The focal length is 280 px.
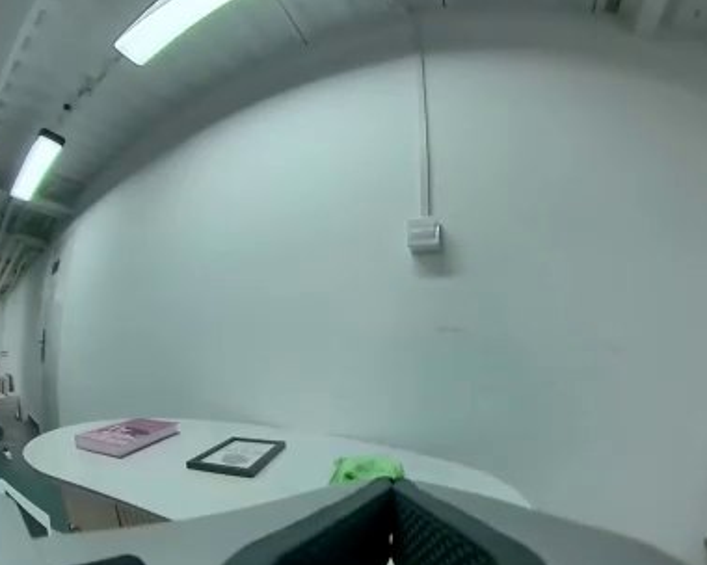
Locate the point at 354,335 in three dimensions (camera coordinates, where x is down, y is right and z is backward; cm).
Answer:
(14.8, 0.1, -78.6)

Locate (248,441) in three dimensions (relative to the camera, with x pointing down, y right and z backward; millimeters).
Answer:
(391, -281, -629)

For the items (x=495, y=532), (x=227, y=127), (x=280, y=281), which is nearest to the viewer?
(x=495, y=532)

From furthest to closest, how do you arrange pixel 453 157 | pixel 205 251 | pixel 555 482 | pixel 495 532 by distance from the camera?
pixel 205 251 → pixel 453 157 → pixel 555 482 → pixel 495 532

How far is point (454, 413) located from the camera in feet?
2.044

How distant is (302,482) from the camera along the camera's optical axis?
43.2 cm

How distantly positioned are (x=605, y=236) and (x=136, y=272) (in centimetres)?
198.5

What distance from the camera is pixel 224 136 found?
4.341ft

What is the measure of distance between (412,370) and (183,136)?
180.1 centimetres

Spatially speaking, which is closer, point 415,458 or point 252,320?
point 415,458

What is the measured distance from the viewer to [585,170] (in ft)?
2.145

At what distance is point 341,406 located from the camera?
74.5 centimetres

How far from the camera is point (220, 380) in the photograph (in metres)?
0.946

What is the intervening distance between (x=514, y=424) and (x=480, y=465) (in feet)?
0.451

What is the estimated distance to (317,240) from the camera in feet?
3.016

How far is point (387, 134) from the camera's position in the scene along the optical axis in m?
0.930

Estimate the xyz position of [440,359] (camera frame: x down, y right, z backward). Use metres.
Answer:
(0.194, 0.221, -0.677)

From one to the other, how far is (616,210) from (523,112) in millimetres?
422

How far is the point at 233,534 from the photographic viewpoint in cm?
5.6

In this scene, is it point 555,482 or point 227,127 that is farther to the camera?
point 227,127

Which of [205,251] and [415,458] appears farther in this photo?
[205,251]

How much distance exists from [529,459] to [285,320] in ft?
2.657

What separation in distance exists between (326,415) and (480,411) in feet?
1.430
